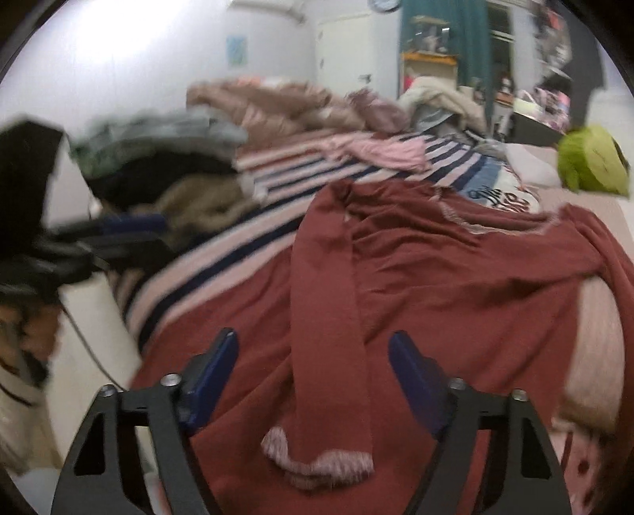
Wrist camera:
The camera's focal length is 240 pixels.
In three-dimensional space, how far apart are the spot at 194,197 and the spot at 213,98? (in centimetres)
roughly 54.8 cm
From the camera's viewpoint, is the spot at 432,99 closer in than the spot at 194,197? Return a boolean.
False
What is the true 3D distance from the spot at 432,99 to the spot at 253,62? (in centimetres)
I'd say 212.0 cm.
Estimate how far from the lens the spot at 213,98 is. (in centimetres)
59.1 cm, roughly.
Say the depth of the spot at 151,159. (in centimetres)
It's about 24.6 cm away.
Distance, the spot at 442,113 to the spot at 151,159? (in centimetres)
Estimated: 183.3 cm.
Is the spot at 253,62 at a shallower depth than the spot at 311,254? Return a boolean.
False
